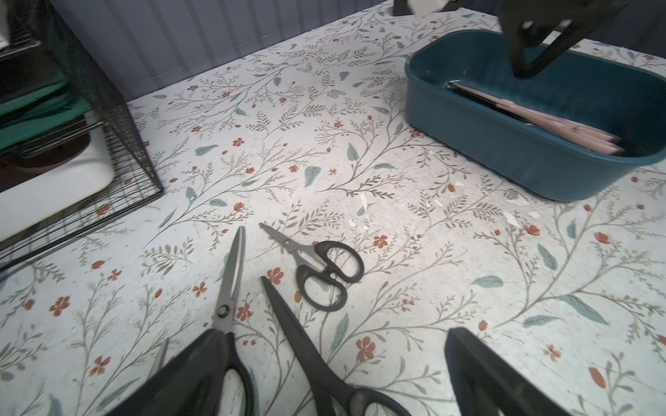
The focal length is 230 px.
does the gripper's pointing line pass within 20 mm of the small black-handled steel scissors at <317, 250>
No
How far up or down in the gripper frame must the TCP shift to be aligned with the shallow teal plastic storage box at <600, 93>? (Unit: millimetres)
Up: 78 mm
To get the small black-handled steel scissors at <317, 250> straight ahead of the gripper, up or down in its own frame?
Down
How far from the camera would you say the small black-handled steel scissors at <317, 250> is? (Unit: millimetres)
219 mm
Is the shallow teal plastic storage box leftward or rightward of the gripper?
Right
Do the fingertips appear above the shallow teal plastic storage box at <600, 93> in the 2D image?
No
